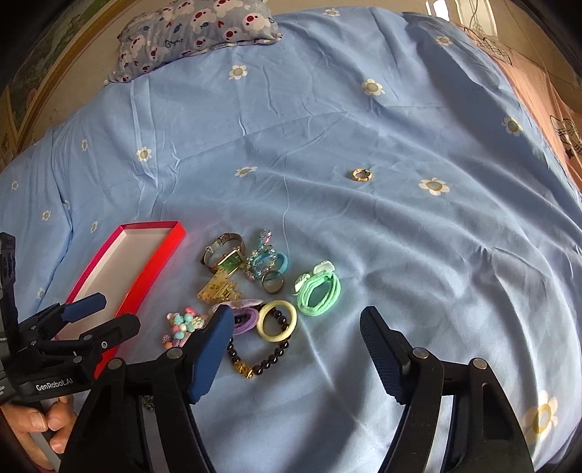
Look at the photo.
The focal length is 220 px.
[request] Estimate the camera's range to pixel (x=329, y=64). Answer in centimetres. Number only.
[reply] 37.6
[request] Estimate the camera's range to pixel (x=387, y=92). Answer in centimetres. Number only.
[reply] 36.0
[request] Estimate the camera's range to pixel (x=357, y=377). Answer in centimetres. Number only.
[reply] 13.2
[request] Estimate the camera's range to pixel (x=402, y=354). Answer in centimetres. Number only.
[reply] 7.1
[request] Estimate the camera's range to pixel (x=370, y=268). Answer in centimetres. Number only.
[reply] 20.1
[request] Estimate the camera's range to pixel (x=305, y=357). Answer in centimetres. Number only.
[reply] 15.6
